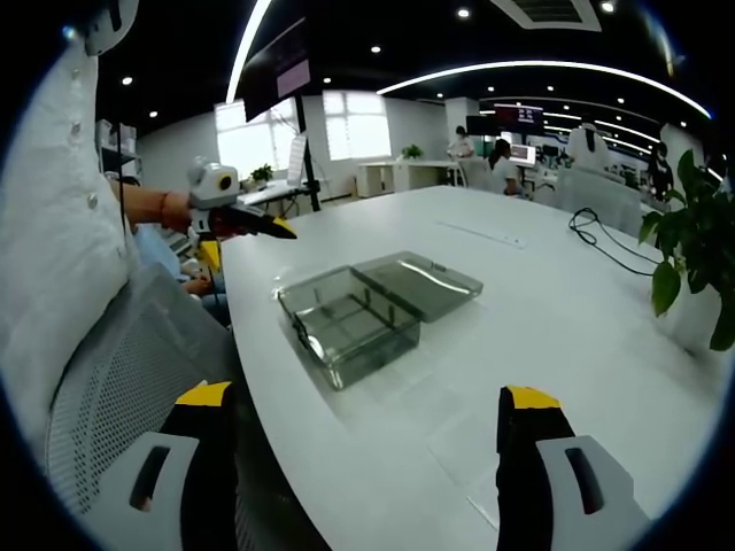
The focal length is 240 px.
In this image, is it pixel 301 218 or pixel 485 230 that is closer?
pixel 485 230

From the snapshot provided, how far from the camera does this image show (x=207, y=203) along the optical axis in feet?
0.96

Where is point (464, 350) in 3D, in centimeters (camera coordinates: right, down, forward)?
(10.9, 8.0, 25.2)

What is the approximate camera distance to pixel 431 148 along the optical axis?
19.137ft

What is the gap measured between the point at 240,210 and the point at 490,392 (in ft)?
1.38

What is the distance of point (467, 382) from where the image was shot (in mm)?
214

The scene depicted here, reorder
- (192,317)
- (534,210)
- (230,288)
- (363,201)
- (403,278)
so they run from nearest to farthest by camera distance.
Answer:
(192,317) < (403,278) < (230,288) < (534,210) < (363,201)

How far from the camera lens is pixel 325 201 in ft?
16.95

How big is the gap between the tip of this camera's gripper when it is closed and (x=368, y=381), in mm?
115

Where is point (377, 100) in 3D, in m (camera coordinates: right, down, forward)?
(0.214, -4.392, 4.737)

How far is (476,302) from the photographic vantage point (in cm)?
32.9

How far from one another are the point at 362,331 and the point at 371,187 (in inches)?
197.22

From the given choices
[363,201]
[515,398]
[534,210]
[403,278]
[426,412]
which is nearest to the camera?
[515,398]

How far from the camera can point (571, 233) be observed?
53.9 centimetres

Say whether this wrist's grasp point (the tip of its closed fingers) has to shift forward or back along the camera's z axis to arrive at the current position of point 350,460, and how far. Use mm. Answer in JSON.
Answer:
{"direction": "forward", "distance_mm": 33}

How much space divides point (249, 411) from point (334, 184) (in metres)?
5.46

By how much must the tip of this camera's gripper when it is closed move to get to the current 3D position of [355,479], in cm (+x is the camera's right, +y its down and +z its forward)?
(-1.4, 9.4, 1.7)

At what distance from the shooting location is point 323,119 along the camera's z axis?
4.44 metres

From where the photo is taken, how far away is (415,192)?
1.15 m

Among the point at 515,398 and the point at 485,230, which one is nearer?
the point at 515,398

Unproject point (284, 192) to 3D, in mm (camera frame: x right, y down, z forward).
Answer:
(-346, -363, 911)

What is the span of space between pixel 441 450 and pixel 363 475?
0.07 m

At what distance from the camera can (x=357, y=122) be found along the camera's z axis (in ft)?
15.71

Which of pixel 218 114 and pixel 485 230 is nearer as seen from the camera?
pixel 485 230

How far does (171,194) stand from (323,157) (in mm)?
5174

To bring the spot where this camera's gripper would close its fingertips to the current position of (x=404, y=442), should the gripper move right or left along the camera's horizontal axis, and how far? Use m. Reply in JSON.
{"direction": "right", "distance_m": 0.026}

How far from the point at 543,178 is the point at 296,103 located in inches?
100.13
